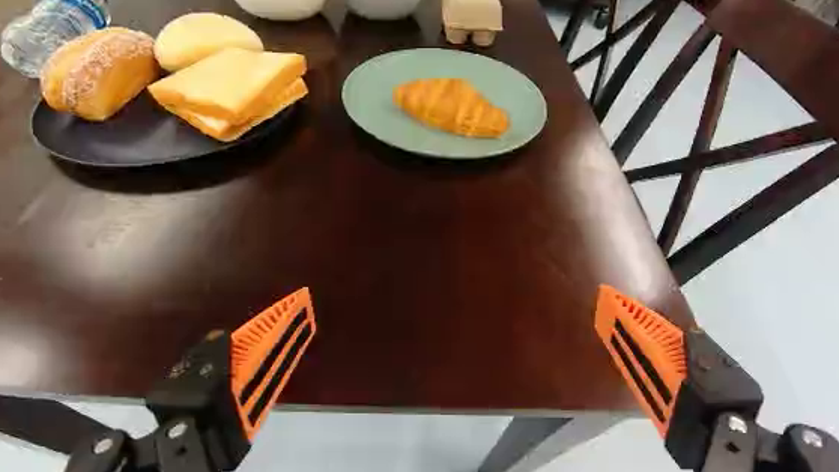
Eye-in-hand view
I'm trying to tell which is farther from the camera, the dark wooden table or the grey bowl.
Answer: the grey bowl
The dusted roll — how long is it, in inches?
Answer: 4.9in
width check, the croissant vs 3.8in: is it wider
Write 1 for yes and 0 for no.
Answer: 0
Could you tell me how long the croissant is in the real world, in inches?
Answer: 5.4in
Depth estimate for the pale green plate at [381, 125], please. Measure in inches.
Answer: 15.9in
